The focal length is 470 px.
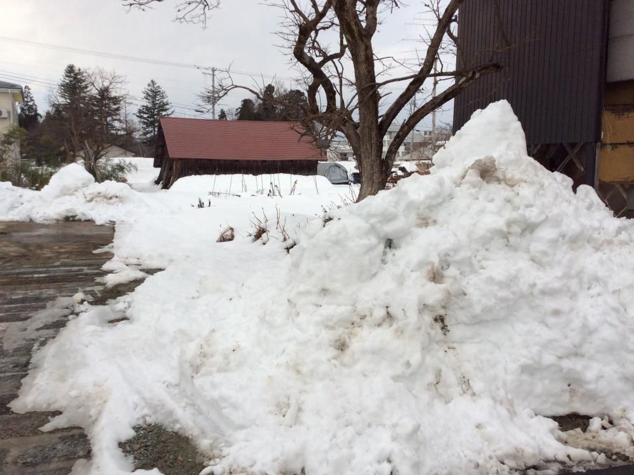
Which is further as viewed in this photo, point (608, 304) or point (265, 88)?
point (265, 88)

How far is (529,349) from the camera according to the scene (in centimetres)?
323

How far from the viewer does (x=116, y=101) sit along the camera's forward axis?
113ft

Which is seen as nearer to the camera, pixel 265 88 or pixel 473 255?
pixel 473 255

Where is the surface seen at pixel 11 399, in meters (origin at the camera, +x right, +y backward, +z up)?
(-2.09, -3.24, -1.11)

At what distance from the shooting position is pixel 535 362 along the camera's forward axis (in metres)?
3.18

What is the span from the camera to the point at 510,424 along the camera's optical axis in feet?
9.58

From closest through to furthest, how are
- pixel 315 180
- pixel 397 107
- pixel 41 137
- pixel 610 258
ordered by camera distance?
pixel 610 258
pixel 397 107
pixel 315 180
pixel 41 137

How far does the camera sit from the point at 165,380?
349 centimetres

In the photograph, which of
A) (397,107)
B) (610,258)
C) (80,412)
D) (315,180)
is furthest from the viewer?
(315,180)

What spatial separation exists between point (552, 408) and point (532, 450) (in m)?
0.55

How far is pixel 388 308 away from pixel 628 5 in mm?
6336

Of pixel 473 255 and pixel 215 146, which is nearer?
pixel 473 255

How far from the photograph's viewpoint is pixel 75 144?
3104 centimetres

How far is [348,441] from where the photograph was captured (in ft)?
8.75

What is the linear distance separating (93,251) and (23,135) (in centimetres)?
2013

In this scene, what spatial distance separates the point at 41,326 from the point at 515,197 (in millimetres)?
4431

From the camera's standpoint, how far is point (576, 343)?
3.26 m

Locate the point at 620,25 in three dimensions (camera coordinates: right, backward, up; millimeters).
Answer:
(4339, -6771, 3031)

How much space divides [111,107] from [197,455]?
36018 millimetres

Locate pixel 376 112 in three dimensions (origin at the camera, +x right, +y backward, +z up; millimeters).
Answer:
(869, -6860, 1815)

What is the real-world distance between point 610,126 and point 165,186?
25672 mm

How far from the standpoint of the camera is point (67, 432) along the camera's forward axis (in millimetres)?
2874
